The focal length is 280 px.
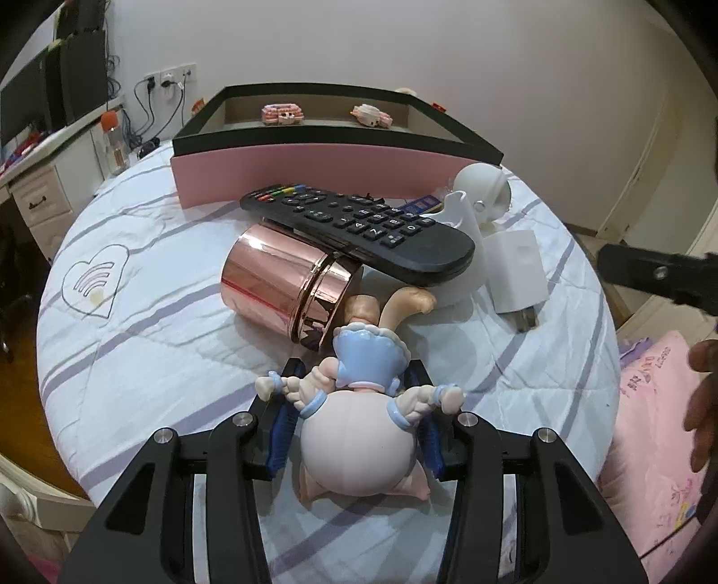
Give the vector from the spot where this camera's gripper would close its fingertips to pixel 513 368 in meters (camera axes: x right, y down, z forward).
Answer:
(0.091, 0.006, 0.002)

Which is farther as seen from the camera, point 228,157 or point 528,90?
point 528,90

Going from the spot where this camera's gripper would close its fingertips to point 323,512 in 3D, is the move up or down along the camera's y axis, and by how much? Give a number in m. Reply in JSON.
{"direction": "down", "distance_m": 0.047}

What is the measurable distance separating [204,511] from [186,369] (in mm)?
64

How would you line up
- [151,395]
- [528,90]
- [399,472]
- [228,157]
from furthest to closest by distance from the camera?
[528,90] → [228,157] → [151,395] → [399,472]

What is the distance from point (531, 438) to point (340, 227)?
10.7cm

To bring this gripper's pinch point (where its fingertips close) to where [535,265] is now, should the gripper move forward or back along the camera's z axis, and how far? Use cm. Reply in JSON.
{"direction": "forward", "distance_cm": 2.0}

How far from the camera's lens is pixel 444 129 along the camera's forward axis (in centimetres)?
28.4

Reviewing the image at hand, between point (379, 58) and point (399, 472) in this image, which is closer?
point (399, 472)

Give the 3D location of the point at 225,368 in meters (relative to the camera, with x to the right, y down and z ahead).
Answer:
(-0.057, 0.033, 0.112)

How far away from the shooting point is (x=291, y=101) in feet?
1.03

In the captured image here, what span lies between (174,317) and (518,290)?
195mm

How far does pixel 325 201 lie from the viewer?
0.474 feet

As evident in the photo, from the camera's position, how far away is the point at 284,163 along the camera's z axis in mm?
177

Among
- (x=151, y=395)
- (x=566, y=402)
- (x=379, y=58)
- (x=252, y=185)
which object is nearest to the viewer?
(x=151, y=395)

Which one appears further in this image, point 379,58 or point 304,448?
point 379,58

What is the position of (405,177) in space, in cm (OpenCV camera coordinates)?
(4.4, -9.7, 20.9)

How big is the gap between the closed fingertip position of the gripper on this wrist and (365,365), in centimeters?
3.6

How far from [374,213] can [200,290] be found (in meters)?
0.10

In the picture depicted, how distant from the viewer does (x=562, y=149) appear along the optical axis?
1.26 metres

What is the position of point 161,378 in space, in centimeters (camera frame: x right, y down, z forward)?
(-8.7, 3.8, 10.1)

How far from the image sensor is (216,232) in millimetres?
166

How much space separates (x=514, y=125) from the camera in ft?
3.73

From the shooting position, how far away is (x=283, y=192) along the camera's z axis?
163 mm

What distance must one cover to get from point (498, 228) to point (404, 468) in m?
0.22

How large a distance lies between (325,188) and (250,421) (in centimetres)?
17.6

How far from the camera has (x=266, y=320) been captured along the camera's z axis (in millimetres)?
108
